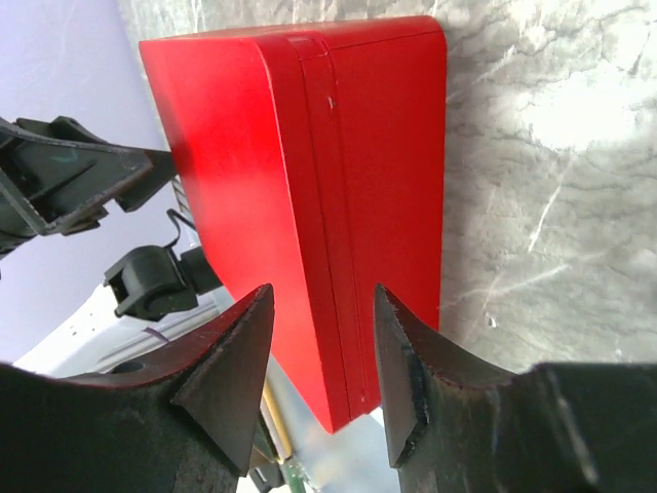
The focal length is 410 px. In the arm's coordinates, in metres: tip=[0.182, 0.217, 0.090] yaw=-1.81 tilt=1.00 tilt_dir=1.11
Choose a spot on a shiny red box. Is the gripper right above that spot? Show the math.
Shiny red box: at (304, 128)
Where the gripper would land: (471, 223)
Offset right in the image ~ -0.026 m
Offset up in the image ~ 0.051 m
Image right, in the arm's axes = (cos(yaw), sin(yaw)) = (cos(-1.81), sin(-1.81)) = (-0.237, -0.972)
Image up, in the arm's axes = (-sin(yaw), cos(yaw)) = (0.972, -0.237)
Move = offset right * image right + offset up * image up = -0.026 * (-0.237, -0.972) + 0.051 * (0.972, -0.237) = (0.056, 0.013) m
New position = tip + move = (0.182, 0.217) + (0.056, 0.013) = (0.238, 0.230) m
Length of the move = sqrt(0.056**2 + 0.013**2) = 0.057 m
Lined up (within 0.02 m)? 0.057 >= 0.02, so no
